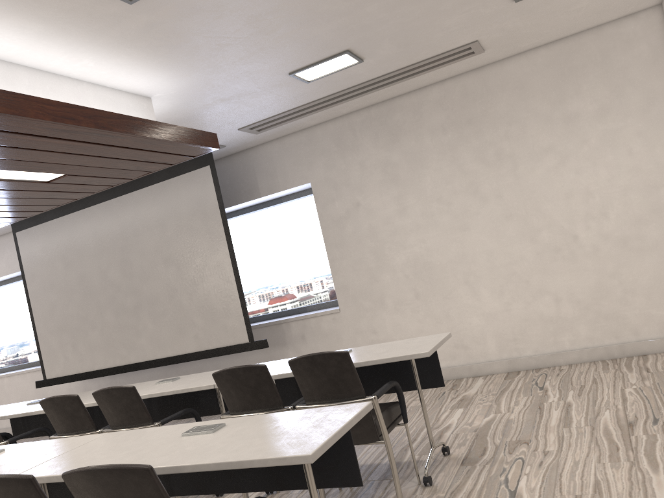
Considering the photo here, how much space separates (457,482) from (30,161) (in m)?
3.30

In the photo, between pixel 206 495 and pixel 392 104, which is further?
pixel 392 104

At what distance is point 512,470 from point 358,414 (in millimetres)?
1526

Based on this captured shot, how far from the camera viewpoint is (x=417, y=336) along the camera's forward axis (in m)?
5.95

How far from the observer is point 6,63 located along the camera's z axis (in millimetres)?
3277

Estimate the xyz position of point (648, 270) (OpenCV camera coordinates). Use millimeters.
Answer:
(2778, 189, 5054)

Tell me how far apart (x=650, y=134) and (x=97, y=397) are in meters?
4.88

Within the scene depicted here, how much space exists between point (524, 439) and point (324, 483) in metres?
1.80

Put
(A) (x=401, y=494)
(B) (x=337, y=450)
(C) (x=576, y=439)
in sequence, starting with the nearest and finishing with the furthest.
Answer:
(B) (x=337, y=450) < (A) (x=401, y=494) < (C) (x=576, y=439)

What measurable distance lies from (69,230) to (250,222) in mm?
2200

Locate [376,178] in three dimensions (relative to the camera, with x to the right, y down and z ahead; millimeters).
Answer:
(466, -740, 6031)

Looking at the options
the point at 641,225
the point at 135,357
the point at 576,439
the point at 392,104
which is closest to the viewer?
the point at 576,439

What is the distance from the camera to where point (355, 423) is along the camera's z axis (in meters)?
2.21

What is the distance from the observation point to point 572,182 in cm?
526

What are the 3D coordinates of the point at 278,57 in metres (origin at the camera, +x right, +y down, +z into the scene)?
(-0.39, -1.38, 4.14)

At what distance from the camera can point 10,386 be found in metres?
8.58

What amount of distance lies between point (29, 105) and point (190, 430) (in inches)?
73.1

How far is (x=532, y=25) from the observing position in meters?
4.70

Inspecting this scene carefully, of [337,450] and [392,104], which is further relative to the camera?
[392,104]

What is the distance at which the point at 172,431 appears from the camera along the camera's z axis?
270 centimetres

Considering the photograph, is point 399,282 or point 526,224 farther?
point 399,282

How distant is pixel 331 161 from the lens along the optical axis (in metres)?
6.23

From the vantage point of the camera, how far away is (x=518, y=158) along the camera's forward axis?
544cm
